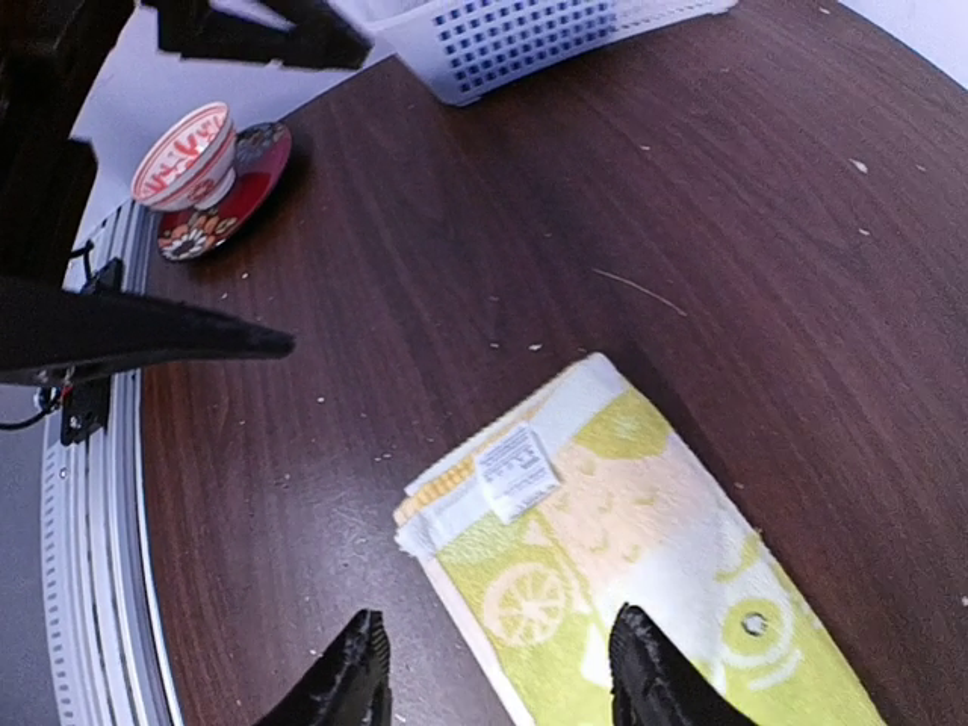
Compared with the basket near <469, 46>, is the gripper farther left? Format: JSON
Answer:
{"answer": false}
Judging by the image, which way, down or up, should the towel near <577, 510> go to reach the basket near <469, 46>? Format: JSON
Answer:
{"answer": "up"}
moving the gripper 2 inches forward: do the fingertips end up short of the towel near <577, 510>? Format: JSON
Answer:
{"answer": true}
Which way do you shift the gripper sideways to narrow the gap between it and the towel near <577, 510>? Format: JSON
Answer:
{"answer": "right"}
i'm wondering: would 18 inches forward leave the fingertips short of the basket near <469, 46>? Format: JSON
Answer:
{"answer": false}
